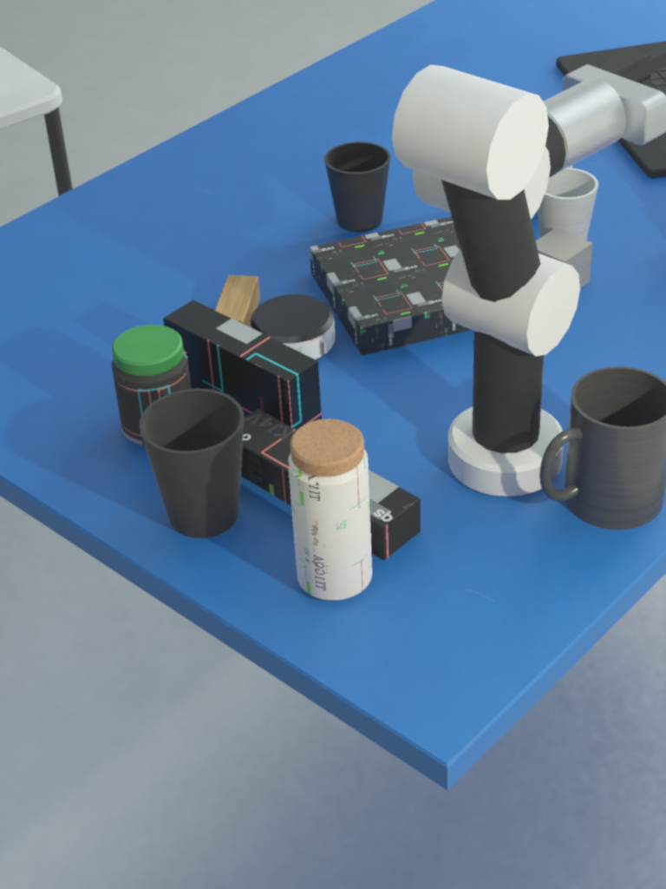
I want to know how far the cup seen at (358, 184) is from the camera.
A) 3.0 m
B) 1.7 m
B)
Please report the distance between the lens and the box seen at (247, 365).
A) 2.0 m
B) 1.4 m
B)
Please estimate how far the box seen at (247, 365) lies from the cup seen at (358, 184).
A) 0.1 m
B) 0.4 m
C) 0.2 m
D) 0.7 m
B)
